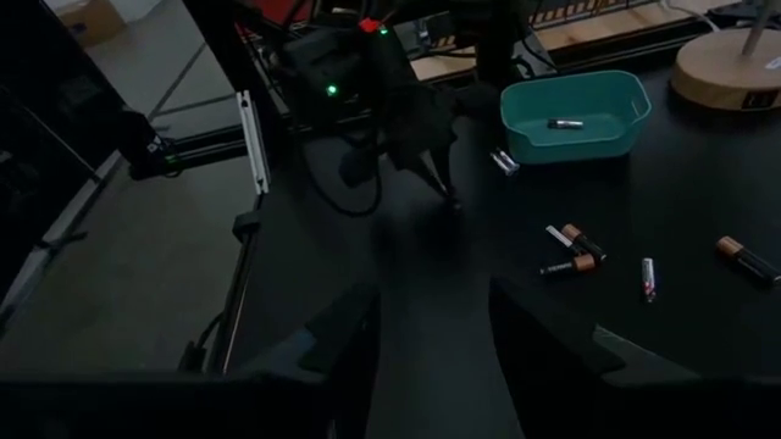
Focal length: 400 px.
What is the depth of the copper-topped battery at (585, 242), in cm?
38.4
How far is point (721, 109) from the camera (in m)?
0.476
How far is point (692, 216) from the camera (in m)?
0.391
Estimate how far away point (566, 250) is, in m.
0.397
